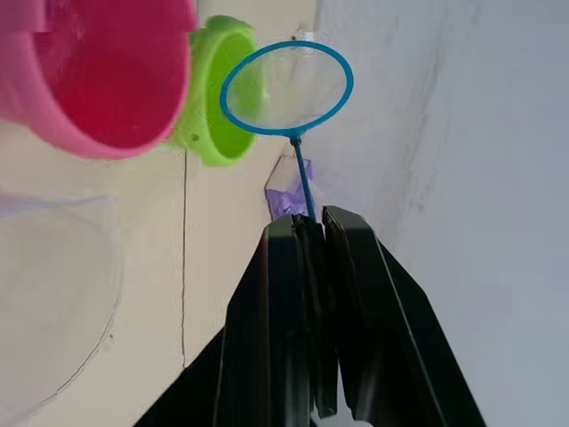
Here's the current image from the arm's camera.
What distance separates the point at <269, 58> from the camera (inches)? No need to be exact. Roughly 8 in.
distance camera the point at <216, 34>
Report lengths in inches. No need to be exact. 10 in.
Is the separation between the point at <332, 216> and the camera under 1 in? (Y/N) N
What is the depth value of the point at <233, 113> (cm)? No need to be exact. I'd say 19 cm.
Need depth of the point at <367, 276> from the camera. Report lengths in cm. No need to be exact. The point at <367, 276> sits about 6 cm away.
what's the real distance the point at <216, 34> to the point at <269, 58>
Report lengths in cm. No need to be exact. They're about 9 cm apart.
